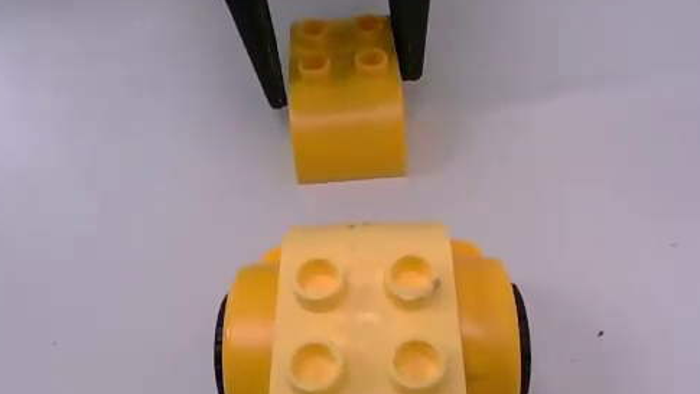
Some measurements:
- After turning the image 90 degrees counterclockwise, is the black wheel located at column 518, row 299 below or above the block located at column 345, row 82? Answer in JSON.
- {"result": "above"}
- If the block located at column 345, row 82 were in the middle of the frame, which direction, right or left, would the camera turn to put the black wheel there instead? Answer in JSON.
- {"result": "right"}
